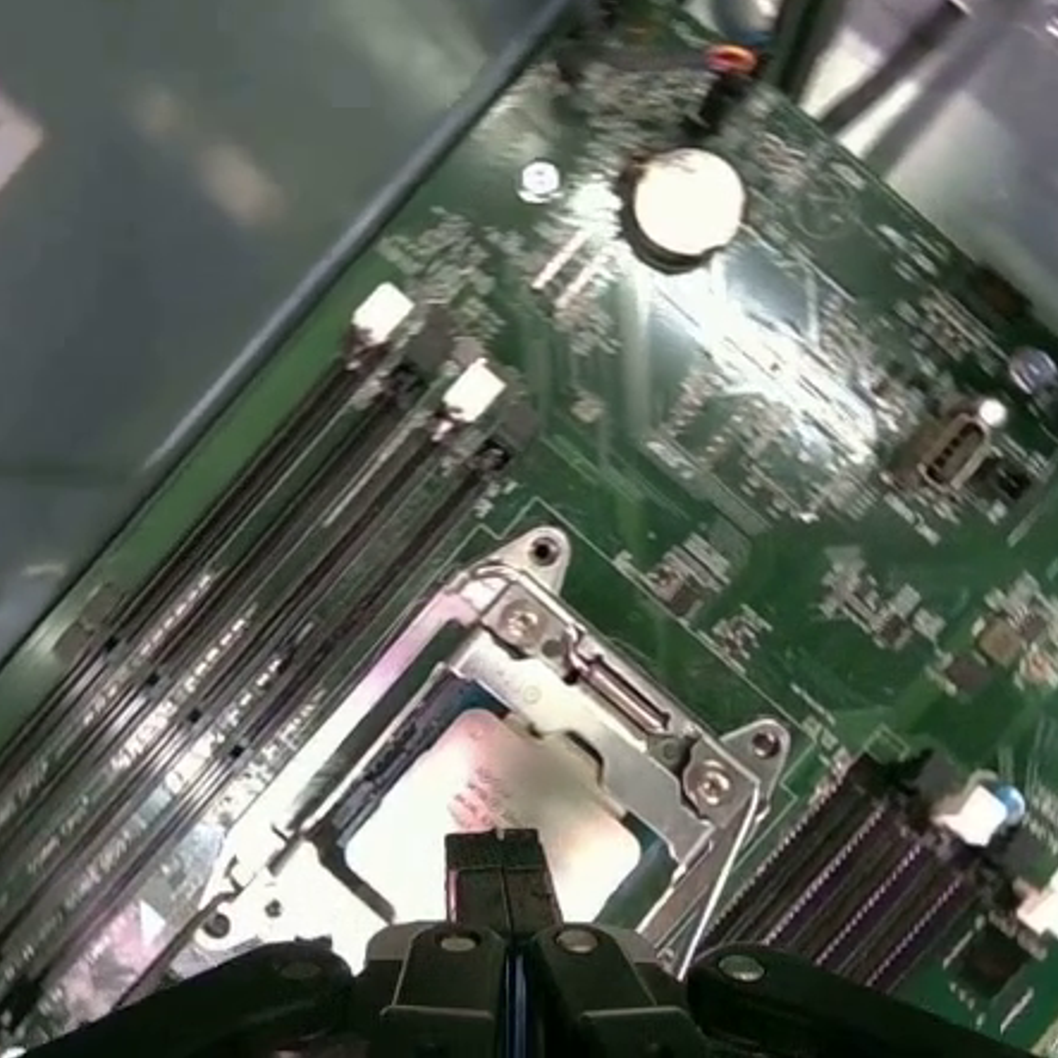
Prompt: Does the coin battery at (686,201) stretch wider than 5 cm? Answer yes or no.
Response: No

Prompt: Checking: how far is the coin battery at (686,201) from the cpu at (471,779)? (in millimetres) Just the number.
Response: 113

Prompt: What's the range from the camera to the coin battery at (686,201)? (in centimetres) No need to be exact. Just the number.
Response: 17

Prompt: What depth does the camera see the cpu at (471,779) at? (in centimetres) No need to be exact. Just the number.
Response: 17

